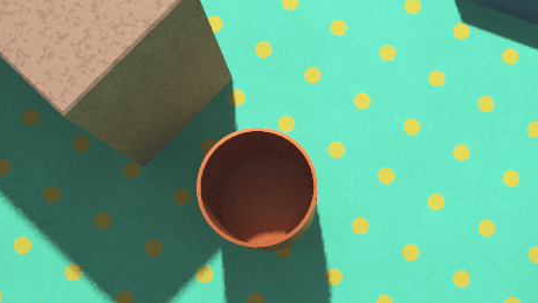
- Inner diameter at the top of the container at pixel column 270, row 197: 3.4 cm
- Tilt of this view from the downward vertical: 9 degrees
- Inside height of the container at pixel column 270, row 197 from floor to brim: 4.9 cm
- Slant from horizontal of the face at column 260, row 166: 0 degrees
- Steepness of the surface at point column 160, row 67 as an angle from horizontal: 90 degrees
